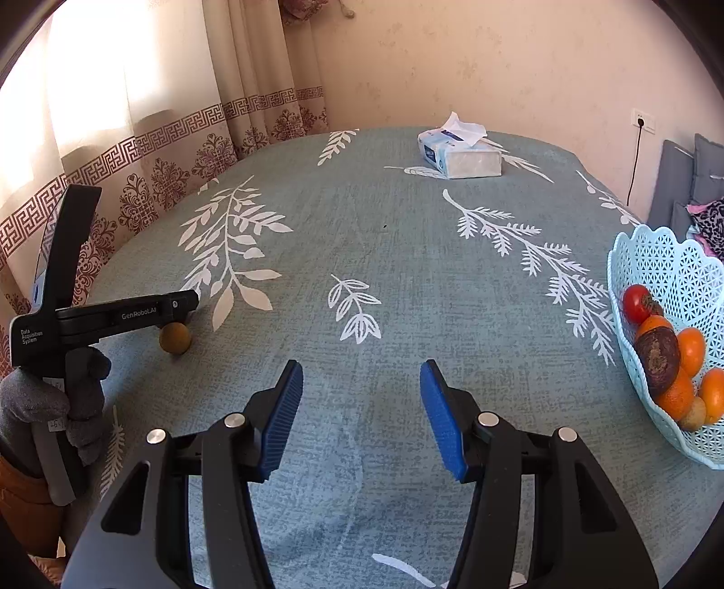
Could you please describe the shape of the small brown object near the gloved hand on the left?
It is round, like a small ball.

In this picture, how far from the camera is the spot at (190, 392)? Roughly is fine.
About 16 centimetres

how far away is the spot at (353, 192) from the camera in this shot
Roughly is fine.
About 34 centimetres

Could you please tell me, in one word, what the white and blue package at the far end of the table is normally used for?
Wiping

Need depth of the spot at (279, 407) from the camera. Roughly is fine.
About 9 centimetres

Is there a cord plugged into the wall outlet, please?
Yes, a black cord.

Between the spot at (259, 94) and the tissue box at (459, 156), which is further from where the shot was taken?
The spot at (259, 94)

